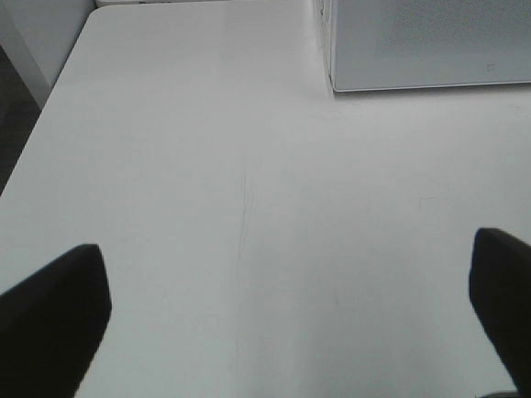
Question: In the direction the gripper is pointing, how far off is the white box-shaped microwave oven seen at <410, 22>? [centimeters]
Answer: Approx. 37.9 cm

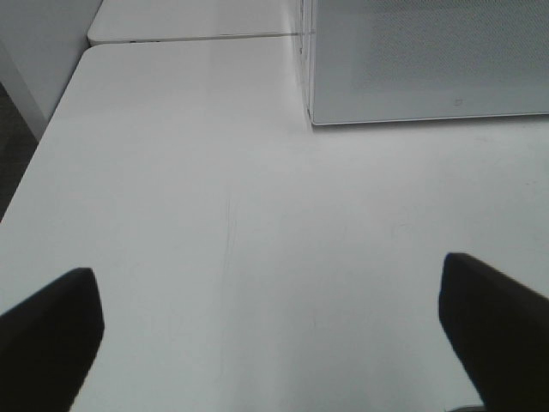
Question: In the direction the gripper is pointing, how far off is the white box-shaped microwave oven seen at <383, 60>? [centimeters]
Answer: Approx. 38.0 cm

